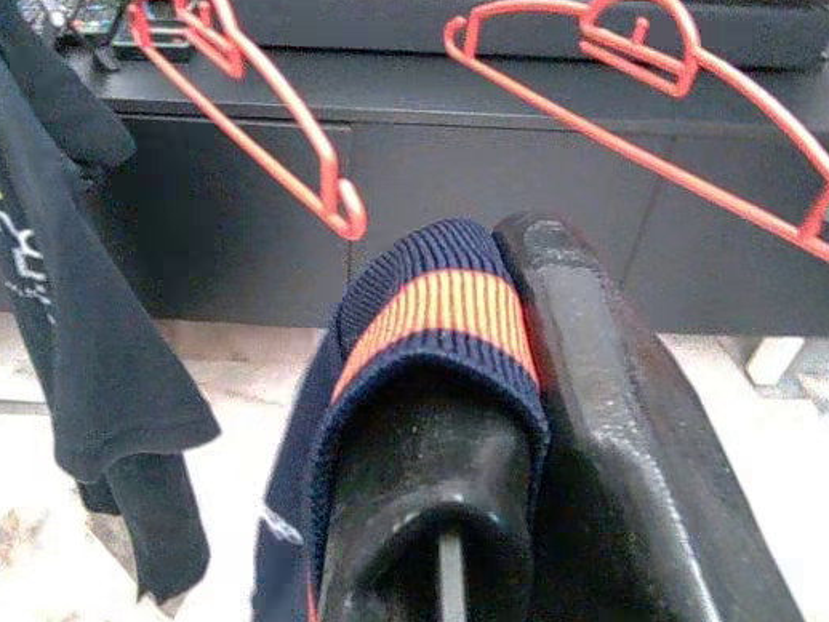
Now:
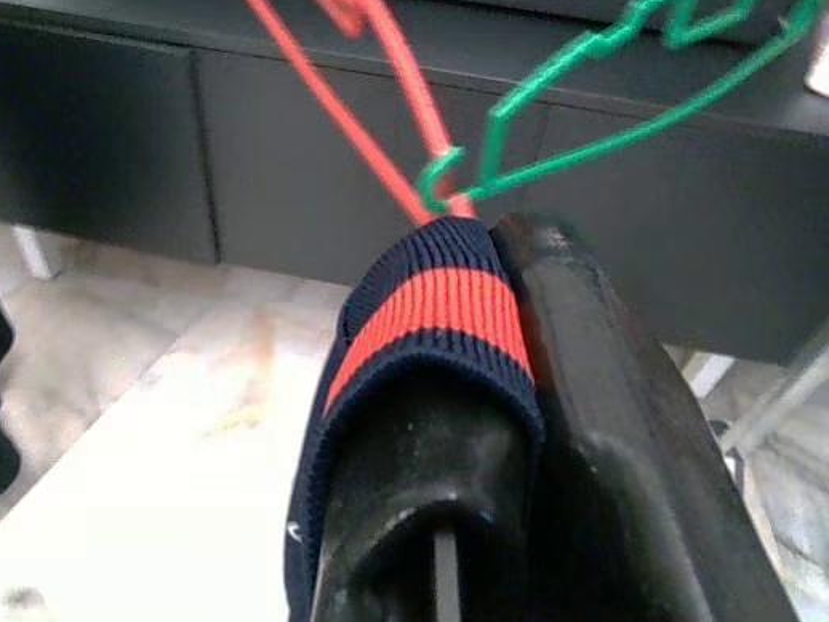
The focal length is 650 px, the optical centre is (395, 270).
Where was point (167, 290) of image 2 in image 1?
[259, 362]
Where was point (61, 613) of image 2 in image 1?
out of view
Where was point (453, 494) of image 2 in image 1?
moved
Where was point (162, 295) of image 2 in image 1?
[256, 367]
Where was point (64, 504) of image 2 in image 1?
[236, 588]
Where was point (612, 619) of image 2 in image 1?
on the gripper
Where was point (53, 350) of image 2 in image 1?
hidden
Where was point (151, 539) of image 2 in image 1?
hidden
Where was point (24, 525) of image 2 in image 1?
[203, 616]
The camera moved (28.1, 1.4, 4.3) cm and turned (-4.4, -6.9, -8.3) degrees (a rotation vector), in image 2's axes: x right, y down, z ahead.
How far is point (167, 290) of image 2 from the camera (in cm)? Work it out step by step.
In image 1: (259, 362)
Lens distortion: small
Without the rotation = (259, 362) rotated by (4.4, 6.9, 8.3) degrees = (332, 296)
Shift in x = 332 - 167 = 165 px
Pixels from centre = 332 - 395 = -63 px
Depth = (focal length × move right - pixels from centre × move ahead) / shift = (650 × 28.1 - (-63) × 4.3) / 165 = (18265 - (-270.9)) / 165 = 18535.9 / 165 = 112.3 cm
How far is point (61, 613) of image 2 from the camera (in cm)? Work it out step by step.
In image 1: out of view, so can't triangulate
Depth by eye ≈ 77.1 cm
